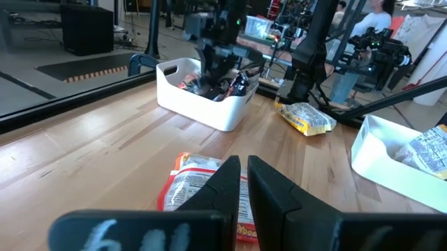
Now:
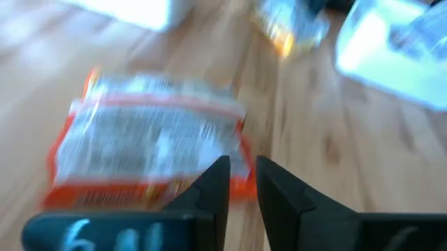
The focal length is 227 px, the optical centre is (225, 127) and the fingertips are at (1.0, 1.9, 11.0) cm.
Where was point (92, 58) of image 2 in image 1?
[180, 144]
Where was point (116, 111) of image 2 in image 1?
[200, 175]
